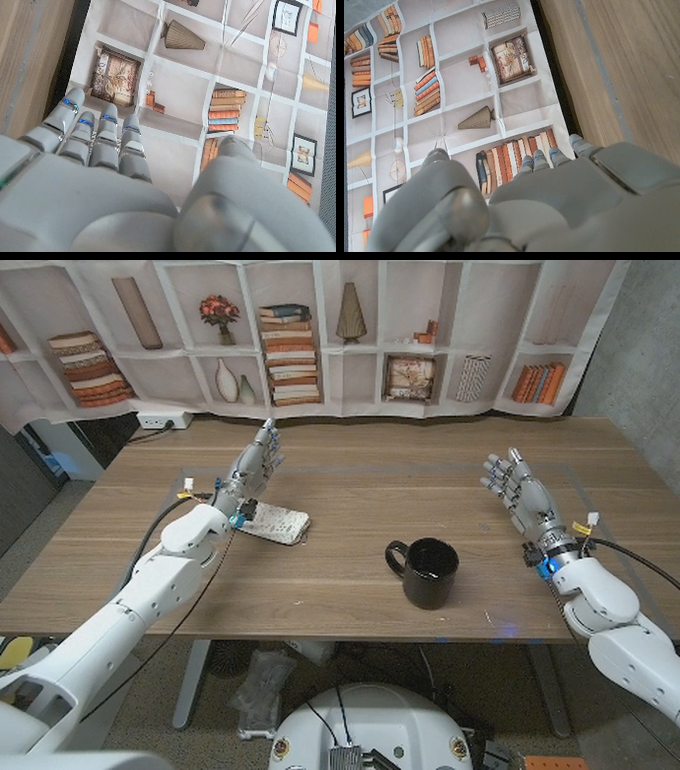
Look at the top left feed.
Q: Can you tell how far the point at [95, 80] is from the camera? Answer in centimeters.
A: around 54.2 centimeters
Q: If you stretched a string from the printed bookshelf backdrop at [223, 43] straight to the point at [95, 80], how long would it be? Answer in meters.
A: around 0.395 meters
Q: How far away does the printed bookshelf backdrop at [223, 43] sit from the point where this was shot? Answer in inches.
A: around 26.6 inches
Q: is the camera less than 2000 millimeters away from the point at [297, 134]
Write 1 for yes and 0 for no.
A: 1
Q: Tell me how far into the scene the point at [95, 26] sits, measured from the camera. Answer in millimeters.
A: around 554 millimeters
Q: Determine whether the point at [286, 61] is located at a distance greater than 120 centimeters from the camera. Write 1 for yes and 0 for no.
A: 0
